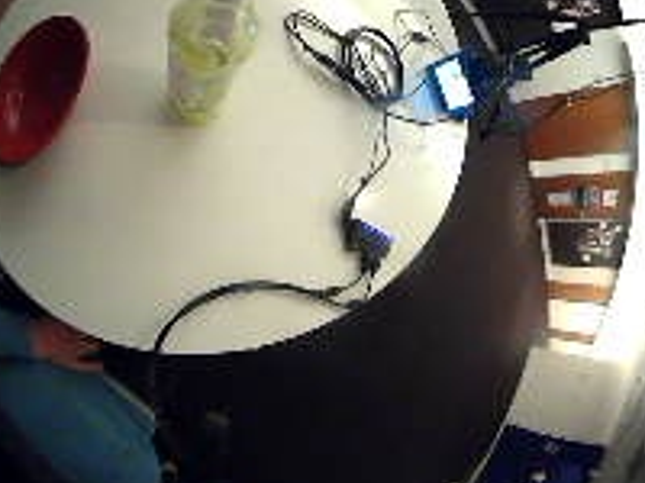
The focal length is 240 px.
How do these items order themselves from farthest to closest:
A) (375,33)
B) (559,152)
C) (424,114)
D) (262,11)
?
1. (559,152)
2. (424,114)
3. (375,33)
4. (262,11)

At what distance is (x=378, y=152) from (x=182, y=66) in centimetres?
34.1

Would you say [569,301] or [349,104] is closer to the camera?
[349,104]

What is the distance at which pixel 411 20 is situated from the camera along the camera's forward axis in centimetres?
41.8

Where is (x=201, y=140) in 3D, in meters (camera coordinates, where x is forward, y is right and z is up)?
(0.264, -0.149, 0.115)

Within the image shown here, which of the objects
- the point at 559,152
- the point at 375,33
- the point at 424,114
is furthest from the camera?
the point at 559,152

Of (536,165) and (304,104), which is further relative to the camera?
(536,165)

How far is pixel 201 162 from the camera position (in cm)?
26.8

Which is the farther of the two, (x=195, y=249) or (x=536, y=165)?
(x=536, y=165)

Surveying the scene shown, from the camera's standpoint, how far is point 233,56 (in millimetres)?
138

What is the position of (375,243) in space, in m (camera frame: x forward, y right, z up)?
(0.408, 0.089, -0.004)

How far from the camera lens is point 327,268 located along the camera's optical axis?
37.8 cm

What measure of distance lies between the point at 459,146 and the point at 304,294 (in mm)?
555

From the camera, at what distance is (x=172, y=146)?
0.814 feet

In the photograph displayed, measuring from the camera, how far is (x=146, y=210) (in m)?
0.244

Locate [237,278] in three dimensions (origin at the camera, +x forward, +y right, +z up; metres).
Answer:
(0.307, -0.108, -0.048)

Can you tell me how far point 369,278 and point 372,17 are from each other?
20.91 inches

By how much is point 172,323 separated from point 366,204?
328 mm

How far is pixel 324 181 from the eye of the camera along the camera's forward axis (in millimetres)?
358

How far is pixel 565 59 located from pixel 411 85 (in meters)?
3.067

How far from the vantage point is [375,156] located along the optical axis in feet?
1.325

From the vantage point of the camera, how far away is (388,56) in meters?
0.395

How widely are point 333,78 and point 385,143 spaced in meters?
0.146
